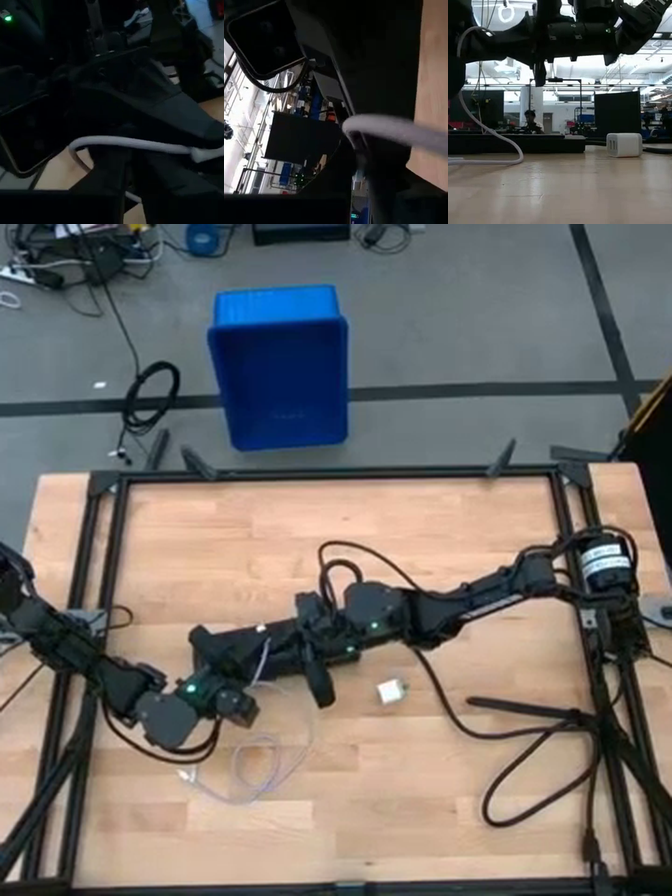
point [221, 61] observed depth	42.7 cm.
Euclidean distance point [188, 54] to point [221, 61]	12.2 cm.
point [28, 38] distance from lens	16.9 cm.
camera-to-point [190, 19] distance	33.0 cm.
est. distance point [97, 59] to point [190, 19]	27.6 cm.
